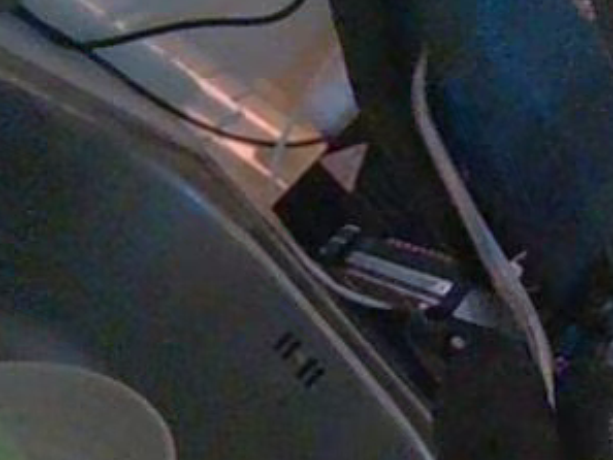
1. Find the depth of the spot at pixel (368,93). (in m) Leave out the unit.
0.109
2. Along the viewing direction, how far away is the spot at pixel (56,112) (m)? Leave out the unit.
0.558
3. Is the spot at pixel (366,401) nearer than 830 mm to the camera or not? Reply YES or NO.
YES
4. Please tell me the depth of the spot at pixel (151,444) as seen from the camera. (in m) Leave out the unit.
0.473
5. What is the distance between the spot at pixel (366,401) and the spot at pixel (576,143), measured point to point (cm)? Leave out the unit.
41.9
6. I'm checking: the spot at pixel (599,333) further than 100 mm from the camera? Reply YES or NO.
YES
